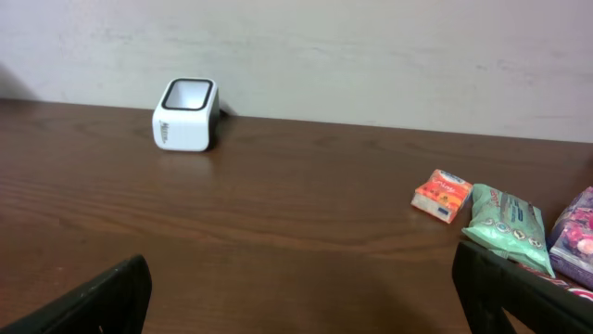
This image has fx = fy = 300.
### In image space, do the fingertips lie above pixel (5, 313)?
Yes.

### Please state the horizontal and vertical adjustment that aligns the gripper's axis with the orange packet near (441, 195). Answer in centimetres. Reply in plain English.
The in-plane displacement from the gripper axis to the orange packet near (441, 195) amounts to 18.5cm to the right and 12.0cm down.

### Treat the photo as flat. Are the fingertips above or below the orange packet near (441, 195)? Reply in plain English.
In the photo, the fingertips are below the orange packet near (441, 195).

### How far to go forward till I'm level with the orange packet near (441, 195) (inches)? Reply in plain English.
Only counting the approach direction, the orange packet near (441, 195) is forward of the fingertip plane by 10.2in.

